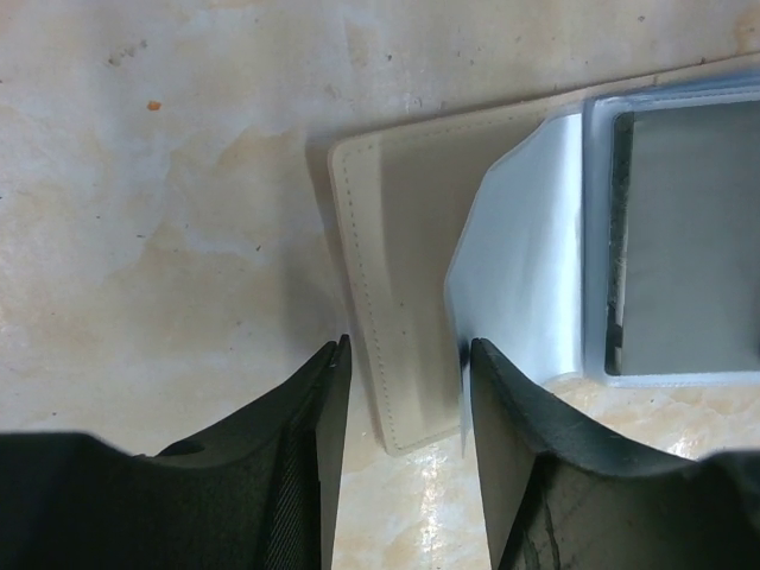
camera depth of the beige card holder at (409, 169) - 14 centimetres.
